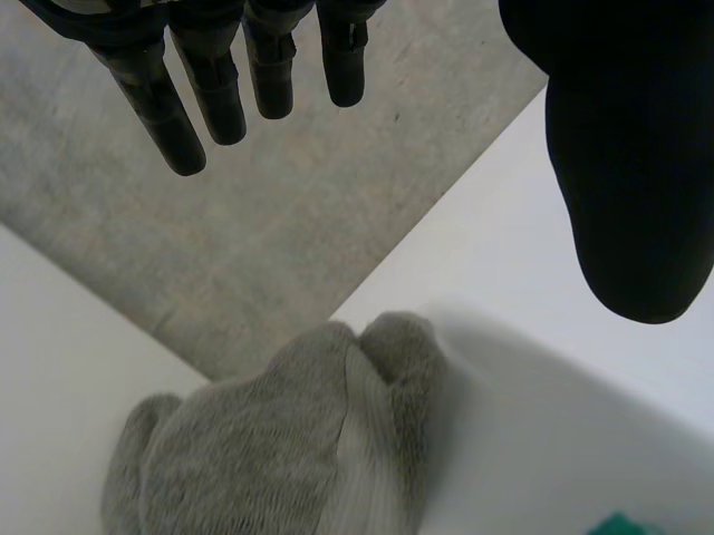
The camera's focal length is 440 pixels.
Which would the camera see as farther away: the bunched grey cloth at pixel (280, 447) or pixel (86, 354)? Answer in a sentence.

In this photo, of the bunched grey cloth at pixel (280, 447) and pixel (86, 354), the more distant one is pixel (86, 354).

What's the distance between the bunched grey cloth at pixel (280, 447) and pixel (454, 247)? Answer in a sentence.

The distance of the bunched grey cloth at pixel (280, 447) from pixel (454, 247) is about 216 mm.

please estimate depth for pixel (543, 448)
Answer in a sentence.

Looking through the camera, pixel (543, 448) is about 164 mm away.

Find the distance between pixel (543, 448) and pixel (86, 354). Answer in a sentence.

The real-world distance between pixel (543, 448) and pixel (86, 354) is approximately 370 mm.

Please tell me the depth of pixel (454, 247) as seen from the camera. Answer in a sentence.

The distance from the camera to pixel (454, 247) is 369 mm.

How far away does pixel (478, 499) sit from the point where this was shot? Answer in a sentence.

The distance between the lens and pixel (478, 499) is 169 mm.

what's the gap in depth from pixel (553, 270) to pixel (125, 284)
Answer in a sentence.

Along the depth axis, pixel (125, 284) lies beyond pixel (553, 270) by 227 mm.

